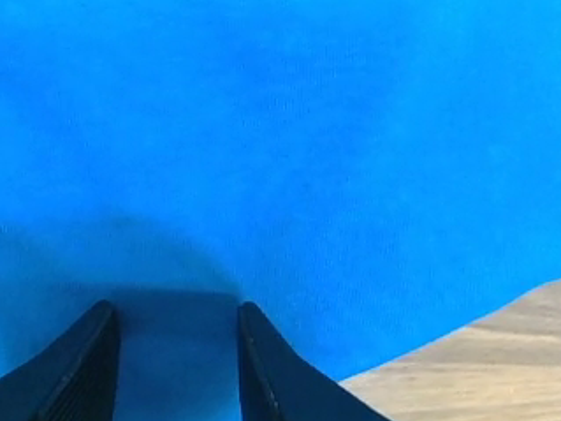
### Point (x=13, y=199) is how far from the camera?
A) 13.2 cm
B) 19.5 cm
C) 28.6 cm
A

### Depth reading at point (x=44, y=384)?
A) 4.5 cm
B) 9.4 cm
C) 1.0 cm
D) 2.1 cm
B

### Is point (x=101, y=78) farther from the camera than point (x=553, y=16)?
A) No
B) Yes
A

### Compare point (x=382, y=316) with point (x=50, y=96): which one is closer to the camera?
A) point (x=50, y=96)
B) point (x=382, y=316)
A

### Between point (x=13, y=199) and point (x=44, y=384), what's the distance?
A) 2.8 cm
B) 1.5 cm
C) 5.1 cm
C

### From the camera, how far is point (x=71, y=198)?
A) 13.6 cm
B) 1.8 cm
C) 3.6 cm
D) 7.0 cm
A

